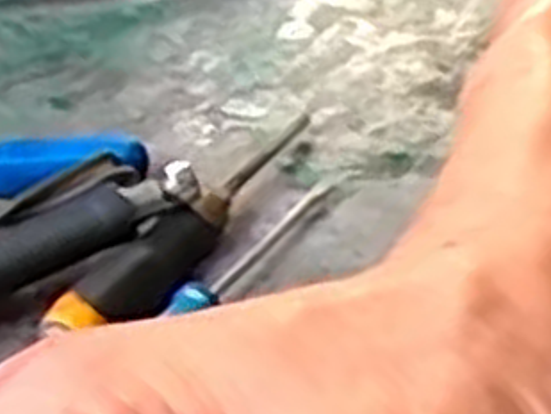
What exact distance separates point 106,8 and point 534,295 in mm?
621

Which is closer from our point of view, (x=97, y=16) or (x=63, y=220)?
(x=63, y=220)

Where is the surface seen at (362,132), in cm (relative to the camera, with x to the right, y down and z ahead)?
(4.1, -3.5, 67.7)

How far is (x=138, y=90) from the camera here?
0.72 m

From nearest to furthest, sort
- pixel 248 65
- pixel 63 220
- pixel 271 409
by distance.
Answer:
pixel 271 409
pixel 63 220
pixel 248 65

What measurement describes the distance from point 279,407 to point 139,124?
519 millimetres

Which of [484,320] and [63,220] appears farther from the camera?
[63,220]

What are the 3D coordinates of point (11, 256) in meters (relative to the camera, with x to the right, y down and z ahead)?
(-0.104, 0.019, 0.557)

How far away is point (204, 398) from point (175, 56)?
0.58m

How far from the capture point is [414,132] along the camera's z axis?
676 mm

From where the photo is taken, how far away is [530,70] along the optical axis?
0.25m

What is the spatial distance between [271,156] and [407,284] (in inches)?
17.98

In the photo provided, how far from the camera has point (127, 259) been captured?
0.55 metres

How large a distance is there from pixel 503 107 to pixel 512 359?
7.2 cm

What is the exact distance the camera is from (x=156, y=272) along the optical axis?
55.0 cm

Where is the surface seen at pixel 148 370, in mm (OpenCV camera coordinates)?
(-16, 20, 177)

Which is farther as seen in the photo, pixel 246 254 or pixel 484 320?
pixel 246 254

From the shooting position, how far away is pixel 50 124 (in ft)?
2.31

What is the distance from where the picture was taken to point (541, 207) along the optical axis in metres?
0.22

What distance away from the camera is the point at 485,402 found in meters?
0.17

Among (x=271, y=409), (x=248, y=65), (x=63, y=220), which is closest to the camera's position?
(x=271, y=409)

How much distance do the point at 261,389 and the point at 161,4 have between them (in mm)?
640

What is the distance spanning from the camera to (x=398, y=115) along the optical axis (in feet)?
2.26
